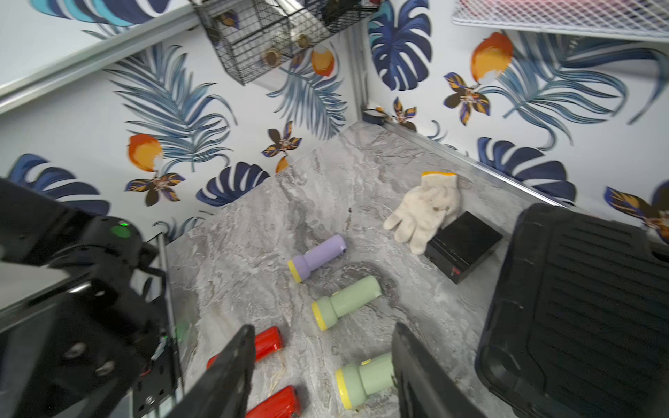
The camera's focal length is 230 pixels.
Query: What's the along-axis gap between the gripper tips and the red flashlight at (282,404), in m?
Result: roughly 0.116 m
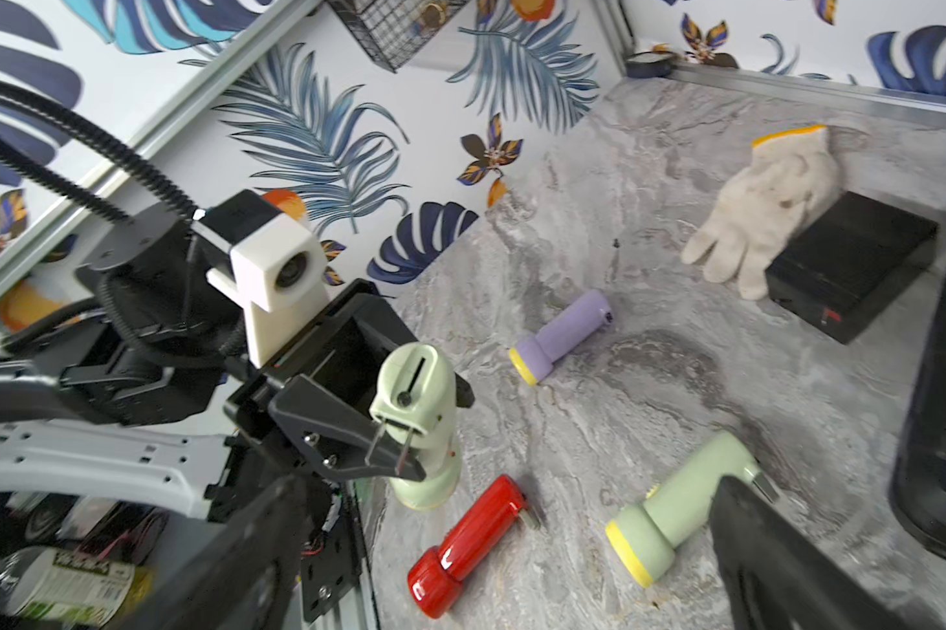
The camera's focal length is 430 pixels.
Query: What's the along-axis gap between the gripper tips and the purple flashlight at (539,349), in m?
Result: roughly 0.317 m
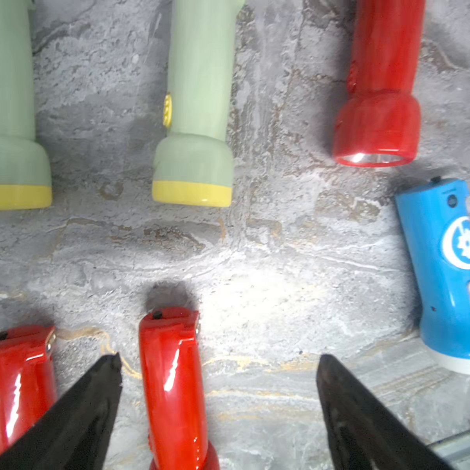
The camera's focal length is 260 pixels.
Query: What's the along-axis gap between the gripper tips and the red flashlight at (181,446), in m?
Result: roughly 0.019 m
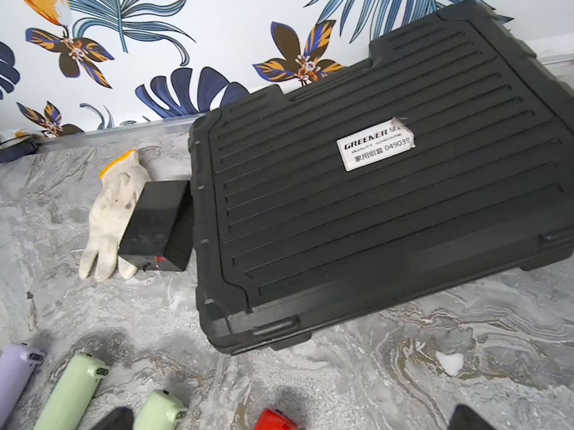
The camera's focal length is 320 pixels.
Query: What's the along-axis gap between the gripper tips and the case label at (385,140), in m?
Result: roughly 0.248 m
